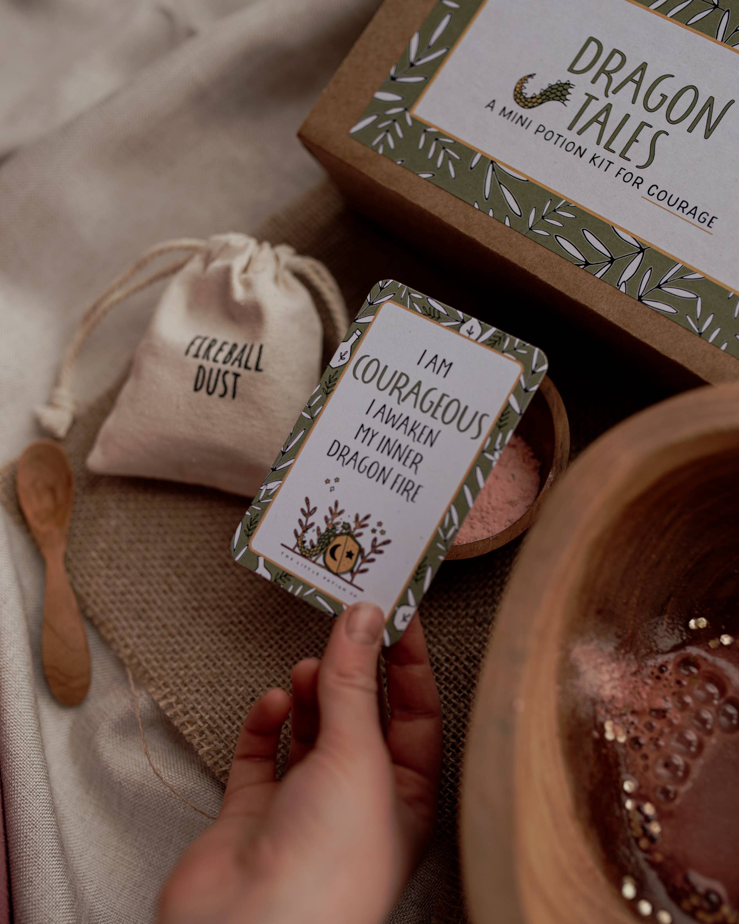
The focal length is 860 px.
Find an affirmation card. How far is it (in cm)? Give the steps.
Location: (387, 455)
Endpoints: (301, 599), (473, 319)
Apparent size = √((473 - 301)² + (599 - 319)²) = 329 px
True size ≈ 8.7 cm
Depth = focal length × true size / apparent size = 860 × 8.7 / 329 = 22.7 cm
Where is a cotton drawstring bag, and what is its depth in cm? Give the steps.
Location: (209, 364)
Endpoints: (103, 472), (311, 259)
Apparent size = √((311 - 103)² + (472 - 259)²) = 298 px
True size ≈ 10.2 cm
Depth = focal length × true size / apparent size = 860 × 10.2 / 298 = 29.4 cm
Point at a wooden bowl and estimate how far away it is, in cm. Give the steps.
Location: (545, 449)
Endpoints: (482, 554), (562, 401)
Apparent size = √((562 - 482)² + (554 - 401)²) = 173 px
True size ≈ 5.2 cm
Depth = focal length × true size / apparent size = 860 × 5.2 / 173 = 25.8 cm
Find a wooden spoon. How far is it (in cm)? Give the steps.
Location: (51, 541)
Endpoints: (40, 440), (71, 704)
Apparent size = √((71 - 40)² + (704 - 440)²) = 266 px
True size ≈ 9.4 cm
Depth = focal length × true size / apparent size = 860 × 9.4 / 266 = 30.4 cm
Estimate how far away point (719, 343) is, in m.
0.242
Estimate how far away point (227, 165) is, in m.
0.346
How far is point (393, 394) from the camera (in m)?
0.229
